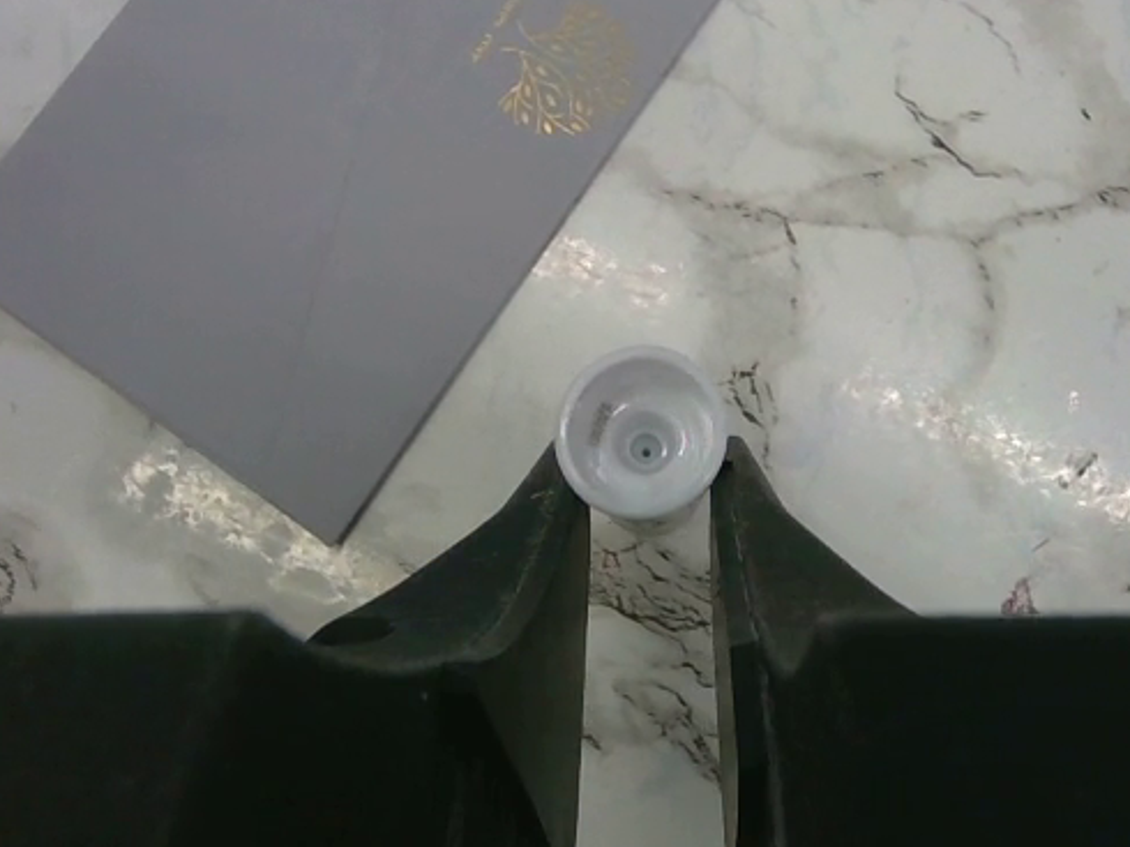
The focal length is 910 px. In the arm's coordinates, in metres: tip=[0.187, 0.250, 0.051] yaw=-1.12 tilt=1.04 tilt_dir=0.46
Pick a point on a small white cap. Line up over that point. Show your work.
Small white cap: pixel (642, 430)
Going straight down, the gripper lands at: (654, 461)
Gap right in the picture: about 0.001 m
Gap up in the picture: about 0.002 m
Picture right, in the arm's axes = (cos(yaw), sin(yaw)) = (cos(-1.12), sin(-1.12)) = (0.436, -0.900)
Picture up, in the arm's axes = (-sin(yaw), cos(yaw)) = (0.900, 0.436)
Move = gap right * picture right + gap up * picture up = 0.001 * (0.436, -0.900) + 0.002 * (0.900, 0.436) = (0.002, 0.000) m
Goal = tip + move = (0.187, 0.250) + (0.002, 0.000) = (0.189, 0.250) m
Distance to move = sqrt(0.002^2 + 0.000^2) = 0.002 m
Lined up before moving (within 0.02 m)? 0.002 < 0.02, so yes
